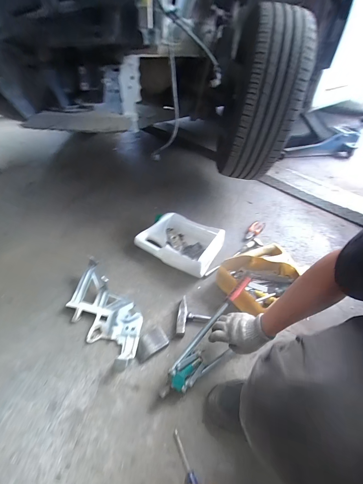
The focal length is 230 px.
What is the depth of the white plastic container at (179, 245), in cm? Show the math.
Edges: (137, 234), (210, 267)
Physical size ≈ 31.4 cm
Apparent size = √((210 - 137)² + (267 - 234)²) = 80 px
Depth = focal length · physical size / apparent size = 230 · 31.4 / 80 = 90.3 cm
